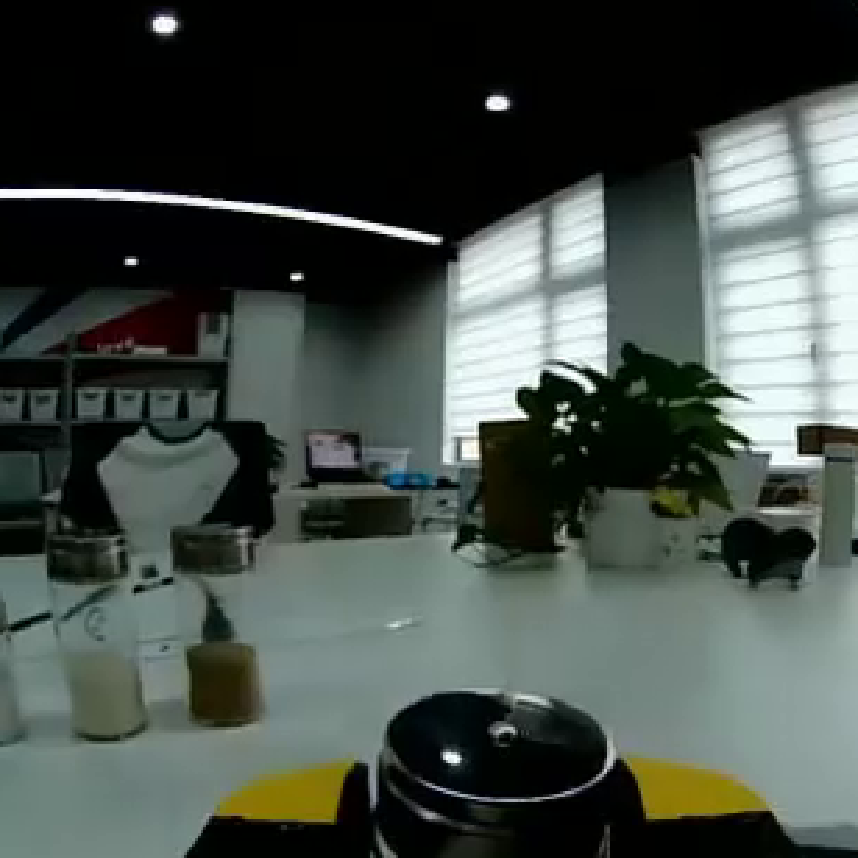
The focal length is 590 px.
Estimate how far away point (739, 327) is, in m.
2.437
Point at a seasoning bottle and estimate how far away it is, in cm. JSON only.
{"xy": [90, 566], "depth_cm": 26.7}
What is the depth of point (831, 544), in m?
0.931
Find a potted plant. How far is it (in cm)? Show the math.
Position in the image: (639, 430)
Edge pixels: (551, 484), (724, 422)
Apparent size = sqrt((724 - 551)**2 + (484 - 422)**2) = 184 px
Physical size ~ 29.7 cm
Depth = focal length * physical size / apparent size = 590 * 29.7 / 184 = 95.2 cm
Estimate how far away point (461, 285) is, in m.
4.350
